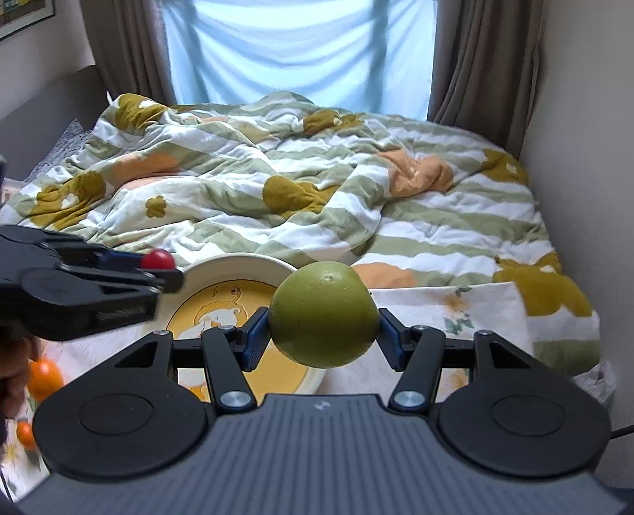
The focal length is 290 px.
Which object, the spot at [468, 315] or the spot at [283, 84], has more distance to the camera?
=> the spot at [283, 84]
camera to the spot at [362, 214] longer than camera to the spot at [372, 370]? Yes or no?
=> yes
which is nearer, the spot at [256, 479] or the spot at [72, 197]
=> the spot at [256, 479]
